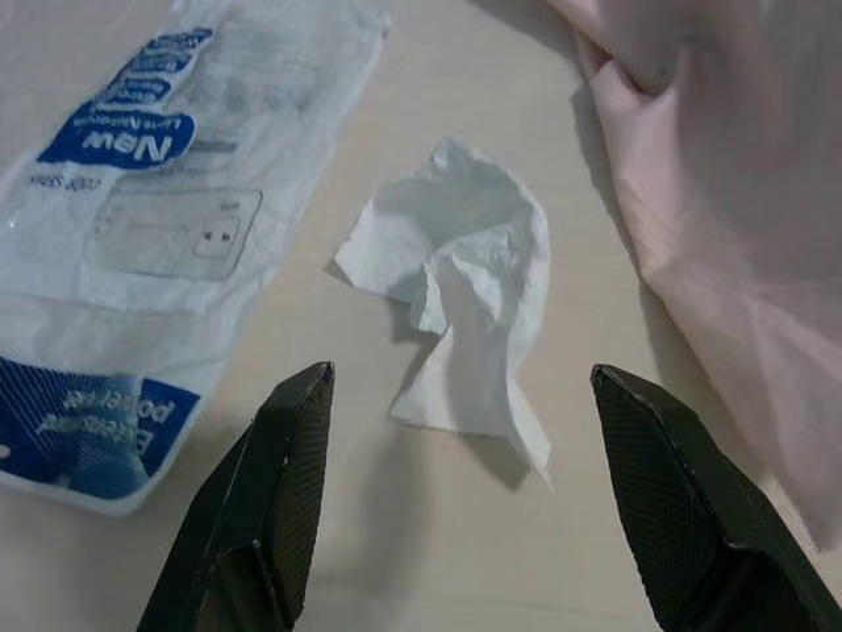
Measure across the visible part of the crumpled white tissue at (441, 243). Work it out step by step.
Actual span ≈ 11.4 cm
Opposite edges: (441, 142), (443, 429)
Span in the image = √((443 - 441)² + (429 - 142)²) = 287 px
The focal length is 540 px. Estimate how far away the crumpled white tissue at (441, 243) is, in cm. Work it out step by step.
Depth = focal length × actual span / span in the image = 540 × 11.4 / 287 = 21.4 cm
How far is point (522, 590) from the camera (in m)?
0.183
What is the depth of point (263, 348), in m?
0.220
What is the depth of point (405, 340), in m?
0.224
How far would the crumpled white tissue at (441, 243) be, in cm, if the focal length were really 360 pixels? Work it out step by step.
Depth = focal length × actual span / span in the image = 360 × 11.4 / 287 = 14.3 cm
